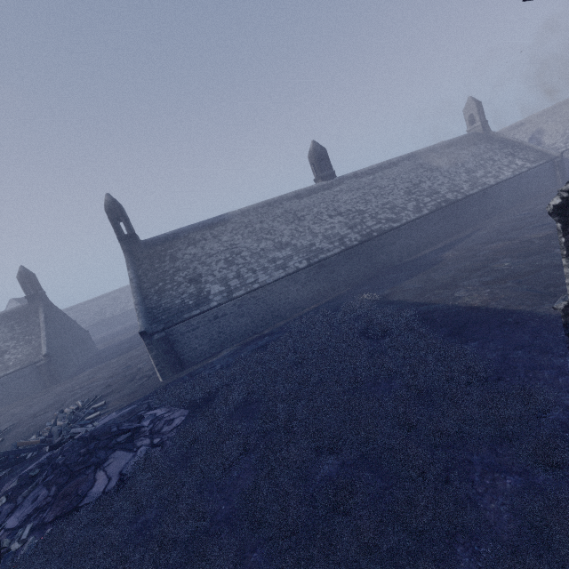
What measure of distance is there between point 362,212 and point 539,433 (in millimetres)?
21284

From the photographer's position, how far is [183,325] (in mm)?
17703

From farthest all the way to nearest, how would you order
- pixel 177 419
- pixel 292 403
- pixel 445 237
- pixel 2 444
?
pixel 445 237 > pixel 2 444 > pixel 177 419 > pixel 292 403

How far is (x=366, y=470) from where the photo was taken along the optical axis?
594 centimetres

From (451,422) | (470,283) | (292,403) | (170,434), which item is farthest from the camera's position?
(470,283)

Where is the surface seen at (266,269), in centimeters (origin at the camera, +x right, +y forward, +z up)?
(-130, 2022, 104)

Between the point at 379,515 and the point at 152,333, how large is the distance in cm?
1537

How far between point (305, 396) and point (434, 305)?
25.4 feet

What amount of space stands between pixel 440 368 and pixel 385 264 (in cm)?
1610

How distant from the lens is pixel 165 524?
6.17m

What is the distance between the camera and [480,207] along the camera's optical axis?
26.8 m

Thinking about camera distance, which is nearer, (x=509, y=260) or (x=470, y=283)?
(x=470, y=283)

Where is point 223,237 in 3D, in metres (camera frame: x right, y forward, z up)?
(-4.85, 22.66, 3.72)

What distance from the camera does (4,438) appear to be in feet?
58.0

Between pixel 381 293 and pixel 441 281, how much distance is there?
3279mm

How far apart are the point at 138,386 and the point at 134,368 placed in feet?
18.3

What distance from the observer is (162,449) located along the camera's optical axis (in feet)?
31.7

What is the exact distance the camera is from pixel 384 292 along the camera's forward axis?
17312 mm

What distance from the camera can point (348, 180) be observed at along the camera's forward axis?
28812mm

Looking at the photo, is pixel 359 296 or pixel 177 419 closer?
pixel 177 419

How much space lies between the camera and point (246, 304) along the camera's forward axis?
19078 mm

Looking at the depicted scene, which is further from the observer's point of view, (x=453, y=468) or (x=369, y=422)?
(x=369, y=422)

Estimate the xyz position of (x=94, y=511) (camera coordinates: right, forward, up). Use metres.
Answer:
(-5.14, 7.71, -6.15)
